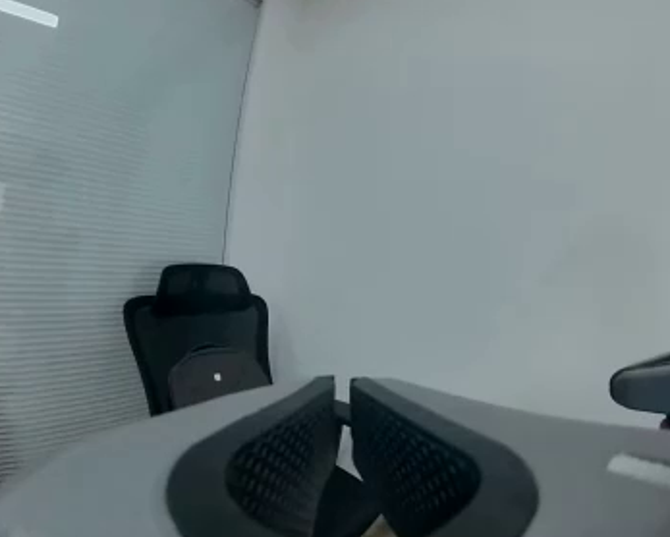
From the camera's viewpoint, the farther of pixel (533, 300) and the chair at (192, 350) is the chair at (192, 350).
Pixel (224, 238) has a depth from the camera of 122.2 cm.
Compared with pixel (251, 373), pixel (277, 111) is farther from the lens by 36.1 cm.
The distance from pixel (251, 373) to the chair at (192, 350) is 21.9 cm.
Taking depth into account, pixel (105, 290) and pixel (533, 300) are 137.3 cm apart.
Along the camera's viewing axis, pixel (530, 2) is 69.5 cm out.
Of pixel (292, 62) and pixel (105, 290), the camera is farther from pixel (292, 62).
A straight line from pixel (530, 2) to pixel (224, 238) would be 156.9 cm long.
